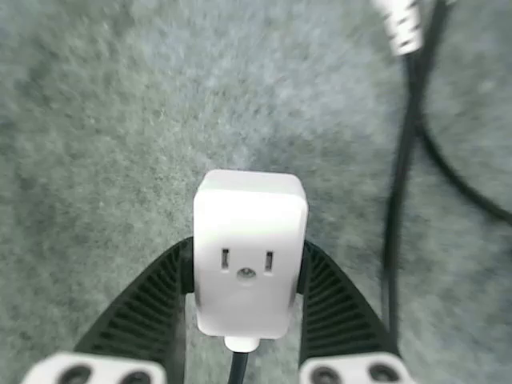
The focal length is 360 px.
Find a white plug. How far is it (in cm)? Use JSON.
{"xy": [250, 214], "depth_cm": 10.5}
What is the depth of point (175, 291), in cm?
10.1
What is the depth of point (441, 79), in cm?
14.0
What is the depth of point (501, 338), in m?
0.15
